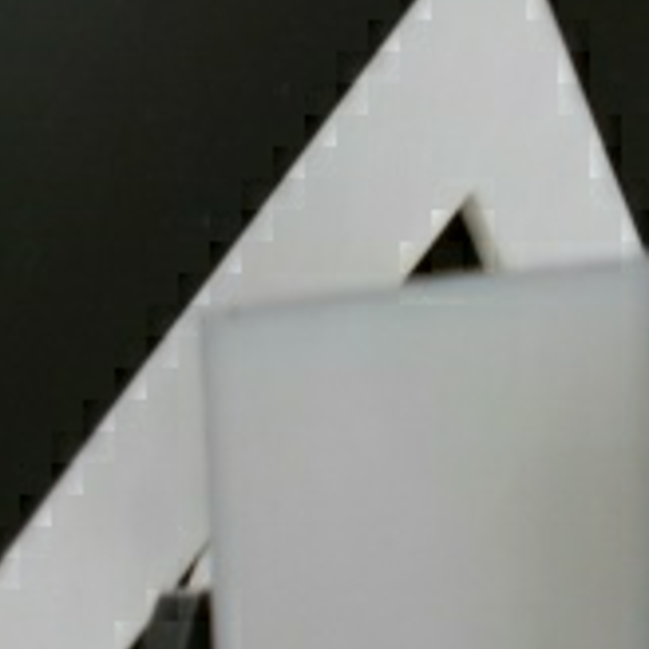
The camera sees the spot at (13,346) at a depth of fourteen centimetres.
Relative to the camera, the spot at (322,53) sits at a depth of thirteen centimetres.
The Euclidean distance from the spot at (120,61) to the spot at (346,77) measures five centimetres.
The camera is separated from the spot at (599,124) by thirteen centimetres.
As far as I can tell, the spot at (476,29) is ten centimetres from the camera.
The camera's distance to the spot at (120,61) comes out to fourteen centimetres.
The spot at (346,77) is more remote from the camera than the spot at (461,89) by three centimetres.
